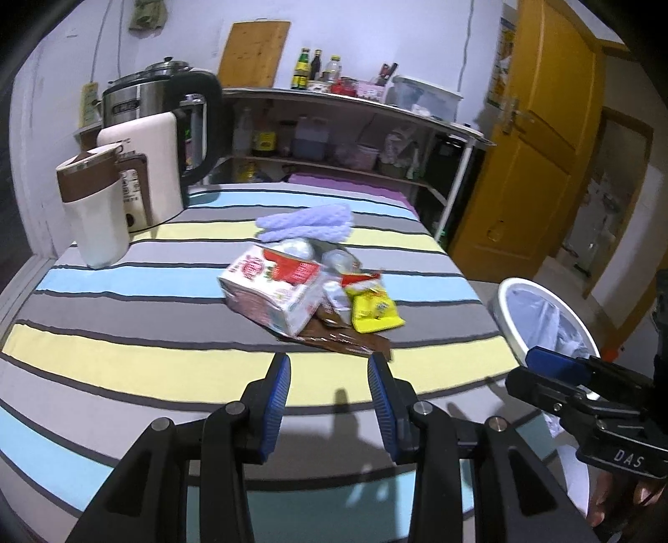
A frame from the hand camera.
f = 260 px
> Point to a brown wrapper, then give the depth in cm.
(346,343), 20.2 centimetres
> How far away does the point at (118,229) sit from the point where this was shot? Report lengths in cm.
21.9 centimetres
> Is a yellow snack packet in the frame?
yes
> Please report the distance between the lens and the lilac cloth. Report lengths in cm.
26.8 centimetres
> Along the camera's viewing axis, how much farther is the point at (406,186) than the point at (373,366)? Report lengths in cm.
112.4 centimetres
